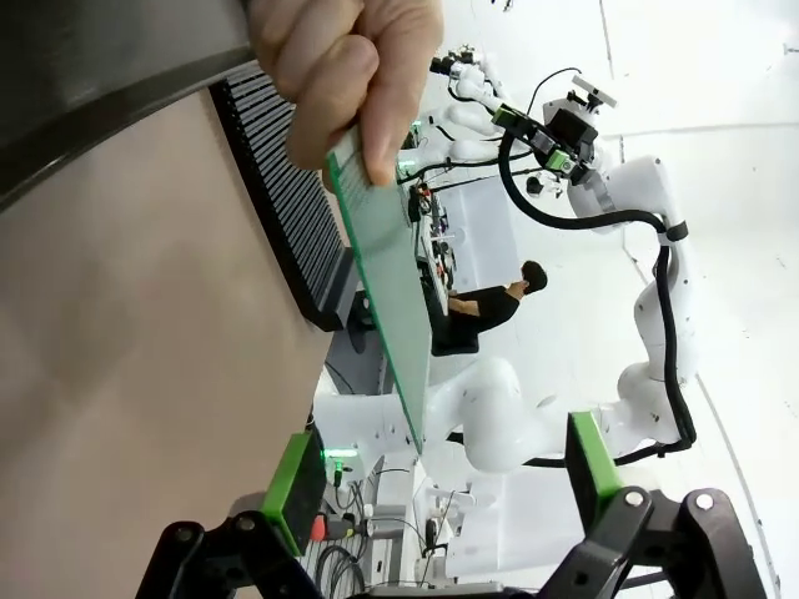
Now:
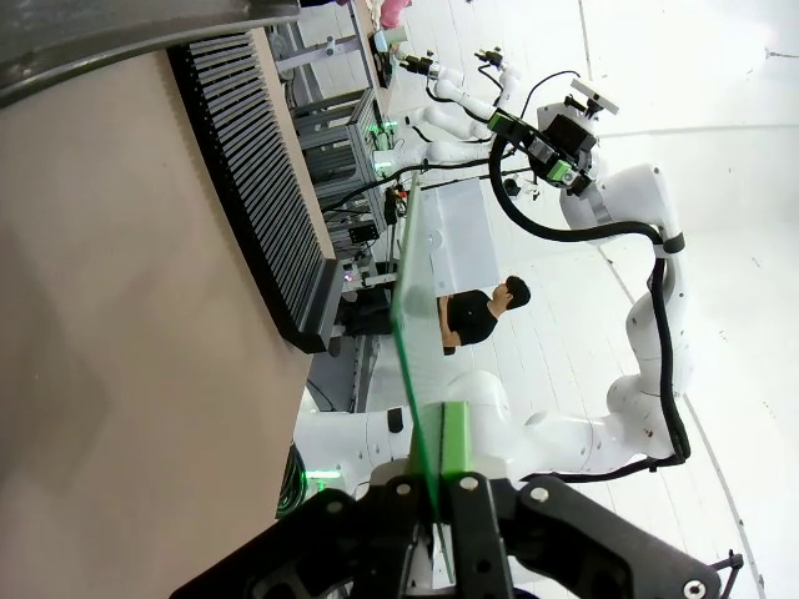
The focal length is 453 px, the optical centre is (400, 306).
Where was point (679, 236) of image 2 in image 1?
[682, 224]
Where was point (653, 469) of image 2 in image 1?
[661, 455]
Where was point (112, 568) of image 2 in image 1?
[139, 500]
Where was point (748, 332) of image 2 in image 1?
[771, 332]
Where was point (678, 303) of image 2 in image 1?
[682, 290]
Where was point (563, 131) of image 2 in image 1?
[565, 124]
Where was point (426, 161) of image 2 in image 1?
[449, 159]
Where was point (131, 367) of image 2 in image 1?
[166, 327]
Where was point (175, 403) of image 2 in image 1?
[203, 363]
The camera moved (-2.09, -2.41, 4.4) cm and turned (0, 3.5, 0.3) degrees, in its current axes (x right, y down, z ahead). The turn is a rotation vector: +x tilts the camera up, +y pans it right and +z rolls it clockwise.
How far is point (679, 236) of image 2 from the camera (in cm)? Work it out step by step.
Same point in image 1: (682, 224)
Lens distortion: too large to triangulate
Depth by eye ≈ 62.0 cm
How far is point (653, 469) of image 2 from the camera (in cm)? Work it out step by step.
Same point in image 1: (661, 455)
Lens distortion: too large to triangulate
Depth by eye ≈ 72.2 cm
